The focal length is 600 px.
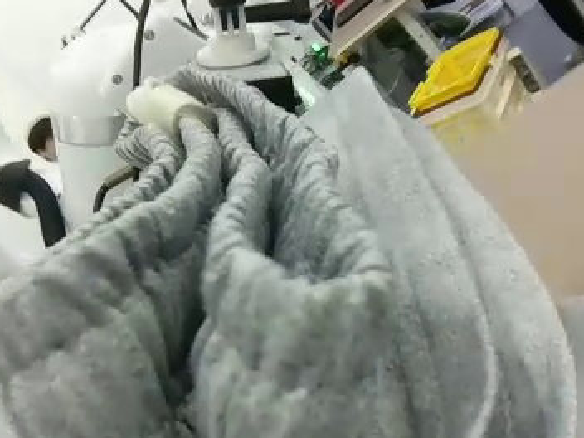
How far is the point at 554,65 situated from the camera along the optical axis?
2.720 metres

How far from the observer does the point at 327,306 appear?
8.3cm

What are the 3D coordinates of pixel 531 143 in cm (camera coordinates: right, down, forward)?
(27.6, -8.9, 65.3)

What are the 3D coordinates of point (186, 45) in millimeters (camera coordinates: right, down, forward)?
(-56, -96, 318)

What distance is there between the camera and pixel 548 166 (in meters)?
0.591

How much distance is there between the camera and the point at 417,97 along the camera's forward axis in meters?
1.800

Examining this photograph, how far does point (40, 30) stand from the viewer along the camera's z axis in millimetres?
3912

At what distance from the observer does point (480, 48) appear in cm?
175.6

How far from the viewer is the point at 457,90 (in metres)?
1.668

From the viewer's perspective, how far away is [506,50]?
5.646 feet

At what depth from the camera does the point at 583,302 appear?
41.8 cm

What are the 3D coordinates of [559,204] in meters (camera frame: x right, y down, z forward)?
(0.253, -0.017, 0.531)
